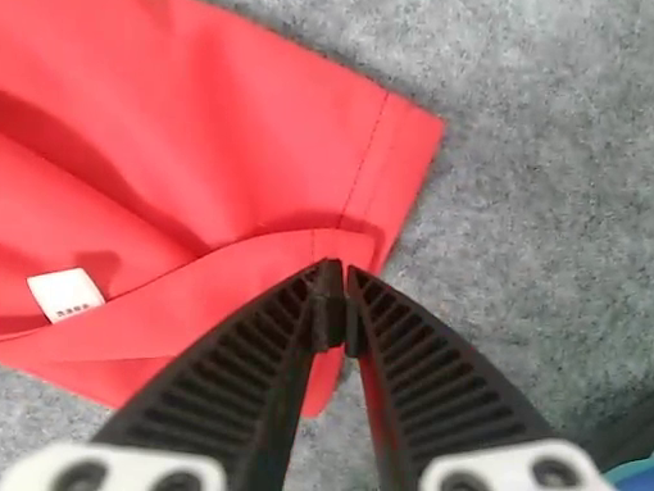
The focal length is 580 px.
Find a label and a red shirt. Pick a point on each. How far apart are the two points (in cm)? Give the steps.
Label: at (66, 292), depth ≈ 16.1 cm
Red shirt: at (153, 159), depth ≈ 15.5 cm
Offset in the image plane ≈ 4.5 cm
Depth offset = 16.1 − 15.5 = 0.6 cm
Total distance = √(offset in the image plane² + depth offset²) = √(4.5² + 0.6²) = 4.5 cm
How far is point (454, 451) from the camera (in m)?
0.079
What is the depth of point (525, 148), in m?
0.180
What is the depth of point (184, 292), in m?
0.163
